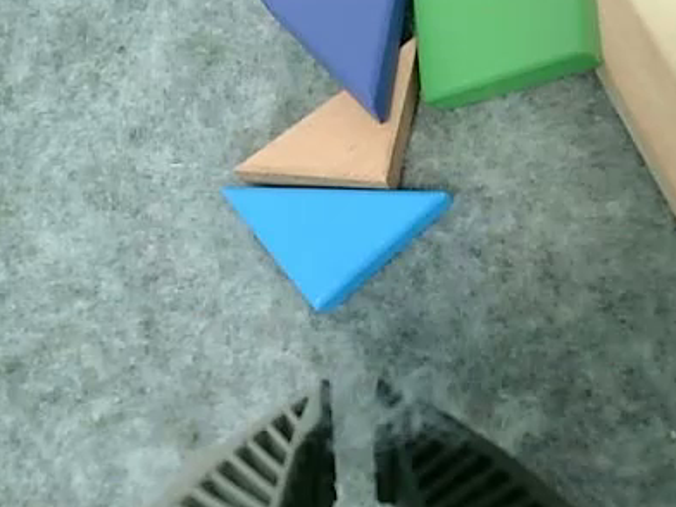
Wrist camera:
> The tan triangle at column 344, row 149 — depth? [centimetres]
16.2 cm
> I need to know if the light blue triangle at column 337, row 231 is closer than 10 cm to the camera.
no
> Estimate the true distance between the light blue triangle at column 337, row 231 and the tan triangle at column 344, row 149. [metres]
0.018 m
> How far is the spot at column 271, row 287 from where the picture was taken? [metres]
0.170 m
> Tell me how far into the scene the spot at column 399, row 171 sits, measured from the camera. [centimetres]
16.3 cm
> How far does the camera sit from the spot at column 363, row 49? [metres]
0.162 m
